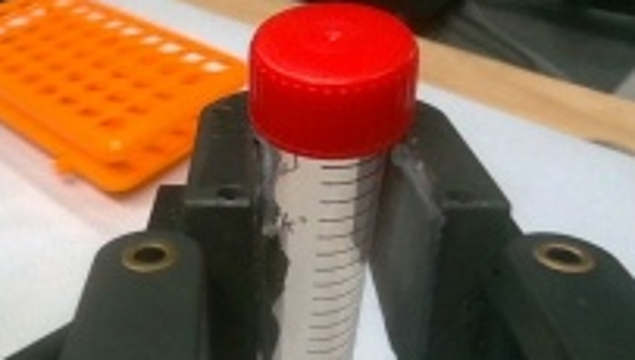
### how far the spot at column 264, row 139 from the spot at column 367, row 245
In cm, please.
~2.2 cm

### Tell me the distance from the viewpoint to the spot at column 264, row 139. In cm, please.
7.7 cm or so.

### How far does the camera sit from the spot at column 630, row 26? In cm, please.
192.0 cm.

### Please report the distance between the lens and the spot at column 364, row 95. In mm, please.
Close to 71 mm.

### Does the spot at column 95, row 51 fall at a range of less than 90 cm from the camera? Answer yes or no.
Yes.

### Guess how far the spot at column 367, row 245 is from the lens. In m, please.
Estimated at 0.090 m.

